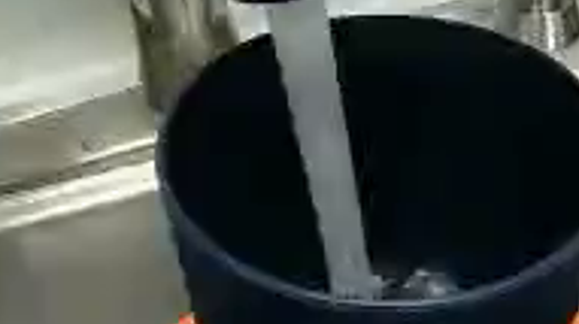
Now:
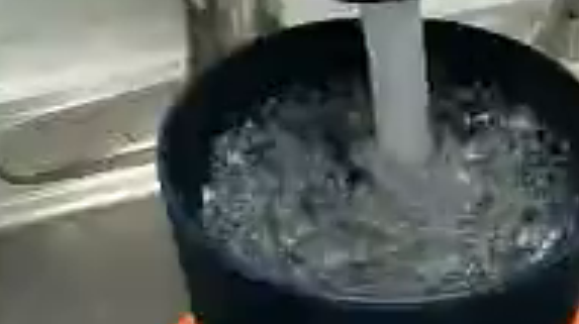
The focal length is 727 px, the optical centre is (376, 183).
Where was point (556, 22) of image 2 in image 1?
[509, 16]
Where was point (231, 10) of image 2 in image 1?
[178, 15]
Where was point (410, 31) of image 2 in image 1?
[312, 28]
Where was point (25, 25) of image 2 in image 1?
out of view
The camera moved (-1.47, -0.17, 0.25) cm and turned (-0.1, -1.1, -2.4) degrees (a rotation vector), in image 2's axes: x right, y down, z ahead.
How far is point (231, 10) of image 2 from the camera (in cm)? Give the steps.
Match in image 1: (178, 15)
Lens distortion: small
With the camera's turn undone = (178, 15) rotated by (0.1, 1.1, 2.4) degrees = (200, 7)
Disparity in x = 200 − 231 = -31 px
Pixels from centre = 200 − 376 = -176 px
Depth = (focal length × move right − pixels from centre × move ahead) ÷ disparity = (727 × (-1.47) − (-176) × 0.25) ÷ (-31) = (-1068.69 − (-44)) ÷ (-31) = -1024.69 ÷ (-31) = 33.1 cm
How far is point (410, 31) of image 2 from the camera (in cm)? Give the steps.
Match in image 1: (312, 28)
Lens distortion: small
With the camera's turn undone = (312, 28) rotated by (0.1, 1.1, 2.4) degrees = (333, 25)
Disparity in x = 333 − 410 = -77 px
Pixels from centre = 333 − 376 = -43 px
Depth = (focal length × move right − pixels from centre × move ahead) ÷ disparity = (727 × (-1.47) − (-43) × 0.25) ÷ (-77) = (-1068.69 − (-10.75)) ÷ (-77) = -1057.94 ÷ (-77) = 13.7 cm
